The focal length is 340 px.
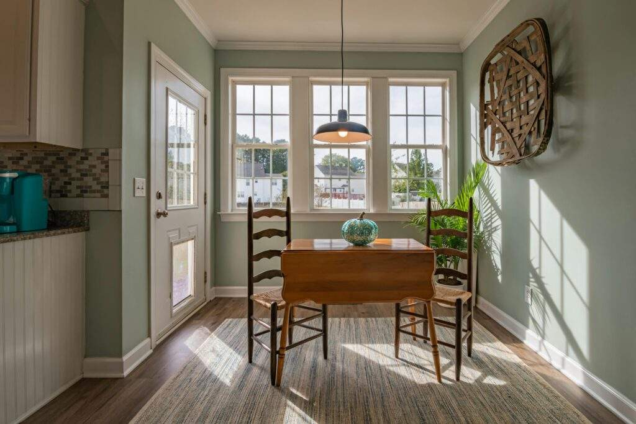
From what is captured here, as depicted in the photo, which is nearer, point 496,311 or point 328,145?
point 496,311

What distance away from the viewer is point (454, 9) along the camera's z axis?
295cm

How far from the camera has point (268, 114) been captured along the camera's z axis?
145 inches

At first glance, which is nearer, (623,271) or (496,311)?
(623,271)

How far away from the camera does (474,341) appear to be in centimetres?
248

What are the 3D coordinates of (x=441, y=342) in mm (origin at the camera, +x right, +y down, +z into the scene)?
(738, 781, 2043)

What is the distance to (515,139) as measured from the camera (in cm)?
246

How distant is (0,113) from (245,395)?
1.87m

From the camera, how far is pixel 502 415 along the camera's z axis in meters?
1.64

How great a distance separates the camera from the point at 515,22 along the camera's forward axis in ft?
8.57

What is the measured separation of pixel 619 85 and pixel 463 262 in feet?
6.93

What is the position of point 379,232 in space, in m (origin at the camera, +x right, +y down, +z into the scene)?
(0.65, 0.22, 3.65)

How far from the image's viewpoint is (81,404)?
68.6 inches

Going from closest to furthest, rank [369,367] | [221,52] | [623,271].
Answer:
[623,271] → [369,367] → [221,52]

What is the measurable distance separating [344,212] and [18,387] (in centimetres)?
275

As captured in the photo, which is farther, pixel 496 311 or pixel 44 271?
pixel 496 311

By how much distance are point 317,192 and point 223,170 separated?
1.02 m

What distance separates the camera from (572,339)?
6.56 ft

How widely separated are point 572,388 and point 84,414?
100 inches

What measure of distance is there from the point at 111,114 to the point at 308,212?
2.02 metres

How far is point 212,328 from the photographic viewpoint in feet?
9.05

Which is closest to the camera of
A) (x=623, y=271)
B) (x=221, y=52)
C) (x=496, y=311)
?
(x=623, y=271)

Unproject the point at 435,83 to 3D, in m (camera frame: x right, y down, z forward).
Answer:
(1.28, -1.40, 3.72)
